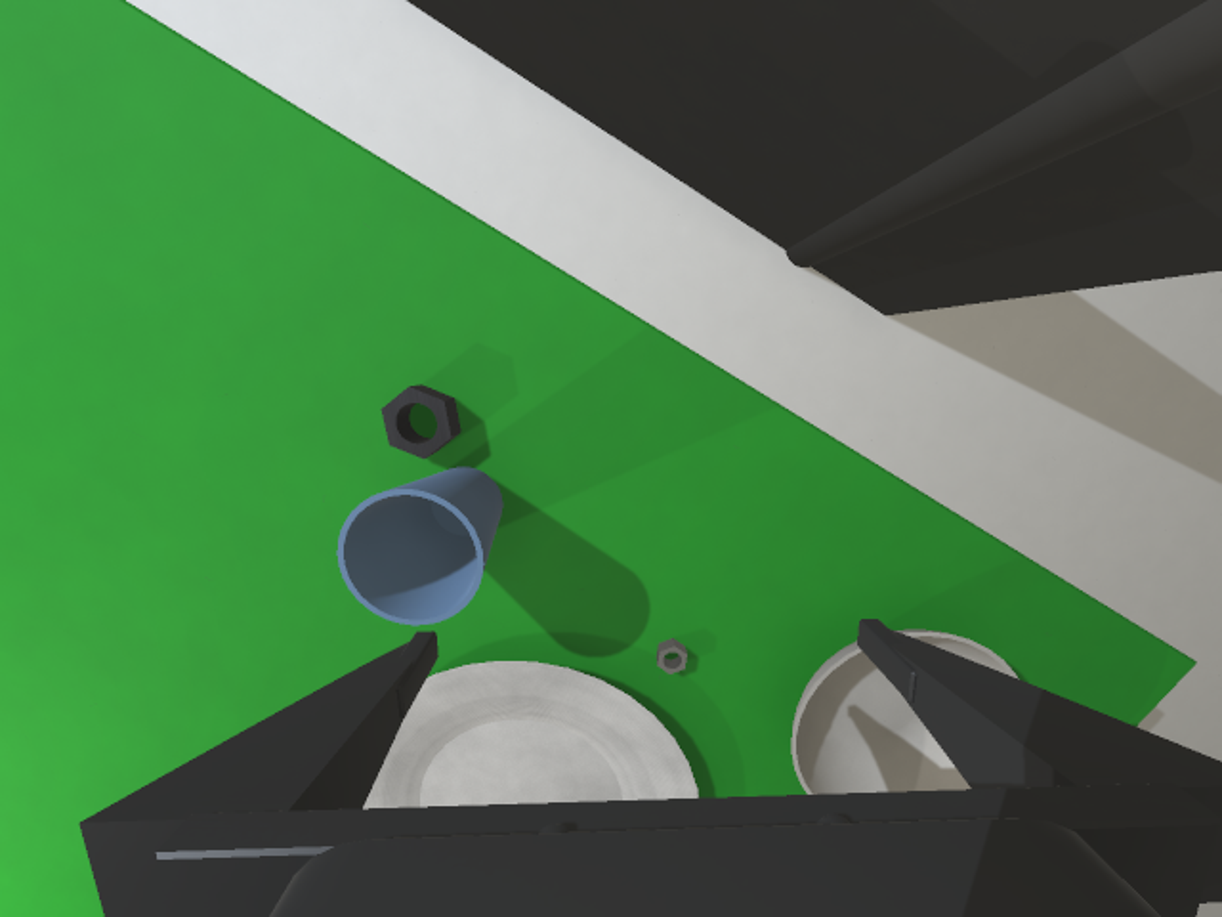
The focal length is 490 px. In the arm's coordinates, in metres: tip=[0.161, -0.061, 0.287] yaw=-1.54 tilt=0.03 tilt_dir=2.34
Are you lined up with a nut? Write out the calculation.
Nut: pixel (405, 430)
Going straight down, the gripper lands at: (626, 461)
Error right in the picture ≈ -0.137 m
Error up in the picture ≈ 0.024 m
Picture right, in the arm's axes = (cos(yaw), sin(yaw)) = (cos(-1.54), sin(-1.54)) = (0.031, -1.000)
Picture up, in the arm's axes = (-sin(yaw), cos(yaw)) = (1.000, 0.031)
Move = error right × picture right + error up × picture up = -0.137 × (0.031, -1.000) + 0.024 × (1.000, 0.031) = (0.020, 0.138) m
New position = tip + move = (0.161, -0.061) + (0.020, 0.138) = (0.181, 0.077) m
Length of the move = √(0.020² + 0.138²) = 0.139 m
Lined up (within 0.02 m)? 0.139 ≥ 0.02, so no
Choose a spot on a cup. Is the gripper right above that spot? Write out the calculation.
Cup: pixel (421, 545)
Going straight down, the gripper lands at: (626, 461)
Error right in the picture ≈ -0.126 m
Error up in the picture ≈ -0.043 m
Picture right, in the arm's axes = (cos(yaw), sin(yaw)) = (cos(-1.54), sin(-1.54)) = (0.031, -1.000)
Picture up, in the arm's axes = (-sin(yaw), cos(yaw)) = (1.000, 0.031)
Move = error right × picture right + error up × picture up = -0.126 × (0.031, -1.000) + (-0.043) × (1.000, 0.031) = (-0.047, 0.125) m
New position = tip + move = (0.161, -0.061) + (-0.047, 0.125) = (0.114, 0.064) m
Length of the move = √((-0.047)² + 0.125²) = 0.134 m
Lined up (within 0.02 m)? 0.134 ≥ 0.02, so no
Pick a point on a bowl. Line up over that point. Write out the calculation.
Bowl: pixel (873, 726)
Going straight down, the gripper lands at: (626, 461)
Error right in the picture ≈ 0.178 m
Error up in the picture ≈ -0.201 m
Picture right, in the arm's axes = (cos(yaw), sin(yaw)) = (cos(-1.54), sin(-1.54)) = (0.031, -1.000)
Picture up, in the arm's axes = (-sin(yaw), cos(yaw)) = (1.000, 0.031)
Move = error right × picture right + error up × picture up = 0.178 × (0.031, -1.000) + (-0.201) × (1.000, 0.031) = (-0.195, -0.184) m
New position = tip + move = (0.161, -0.061) + (-0.195, -0.184) = (-0.034, -0.245) m
Length of the move = √((-0.195)² + (-0.184)²) = 0.268 m
Lined up before moving (within 0.02 m)? 0.268 ≥ 0.02, so no
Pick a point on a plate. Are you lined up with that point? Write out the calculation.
Plate: pixel (527, 742)
Going straight down, the gripper lands at: (626, 461)
Error right in the picture ≈ -0.074 m
Error up in the picture ≈ -0.210 m
Picture right, in the arm's axes = (cos(yaw), sin(yaw)) = (cos(-1.54), sin(-1.54)) = (0.031, -1.000)
Picture up, in the arm's axes = (-sin(yaw), cos(yaw)) = (1.000, 0.031)
Move = error right × picture right + error up × picture up = -0.074 × (0.031, -1.000) + (-0.210) × (1.000, 0.031) = (-0.212, 0.067) m
New position = tip + move = (0.161, -0.061) + (-0.212, 0.067) = (-0.051, 0.006) m
Length of the move = √((-0.212)² + 0.067²) = 0.222 m
Lined up (within 0.02 m)? 0.222 ≥ 0.02, so no
